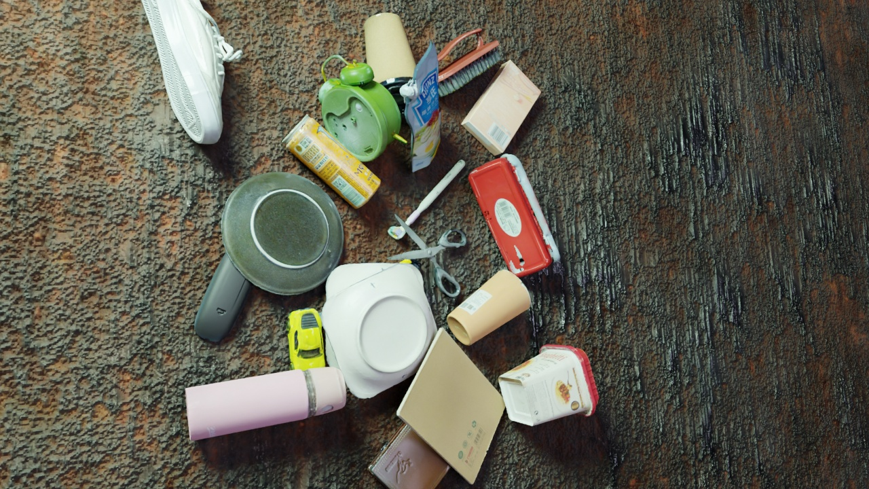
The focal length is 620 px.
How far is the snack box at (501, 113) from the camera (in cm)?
109.3
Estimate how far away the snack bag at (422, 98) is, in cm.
92.6
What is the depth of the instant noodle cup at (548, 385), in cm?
100.9
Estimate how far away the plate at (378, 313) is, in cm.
91.4
